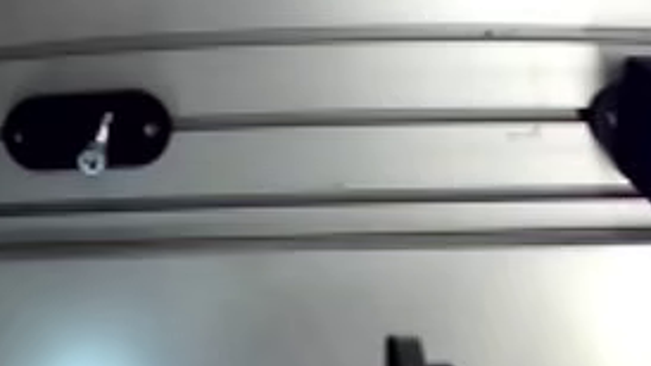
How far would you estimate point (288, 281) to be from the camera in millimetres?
563

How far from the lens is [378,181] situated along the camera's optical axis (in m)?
0.554

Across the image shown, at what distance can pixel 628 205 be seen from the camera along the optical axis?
561 millimetres

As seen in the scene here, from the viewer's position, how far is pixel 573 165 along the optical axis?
1.808ft

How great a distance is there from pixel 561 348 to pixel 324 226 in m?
0.178

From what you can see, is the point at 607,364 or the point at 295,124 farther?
the point at 607,364

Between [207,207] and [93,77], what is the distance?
10.7 centimetres

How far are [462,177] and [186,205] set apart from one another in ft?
0.557

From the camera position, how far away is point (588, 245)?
56.0 cm

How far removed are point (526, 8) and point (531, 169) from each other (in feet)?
0.329

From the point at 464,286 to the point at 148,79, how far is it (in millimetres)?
232

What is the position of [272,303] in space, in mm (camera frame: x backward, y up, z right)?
(-567, -75, -33)

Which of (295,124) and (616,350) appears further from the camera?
(616,350)

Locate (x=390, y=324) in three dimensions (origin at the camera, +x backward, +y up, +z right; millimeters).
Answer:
(-572, -89, 41)

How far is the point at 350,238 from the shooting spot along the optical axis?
56.1 cm

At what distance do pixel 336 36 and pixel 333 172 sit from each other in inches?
3.23

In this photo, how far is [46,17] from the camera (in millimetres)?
519

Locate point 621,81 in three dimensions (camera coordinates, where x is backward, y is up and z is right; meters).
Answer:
(-0.530, 0.063, 0.178)

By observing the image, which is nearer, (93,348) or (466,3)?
(466,3)

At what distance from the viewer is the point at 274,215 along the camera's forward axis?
56.0cm

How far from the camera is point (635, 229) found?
565 millimetres
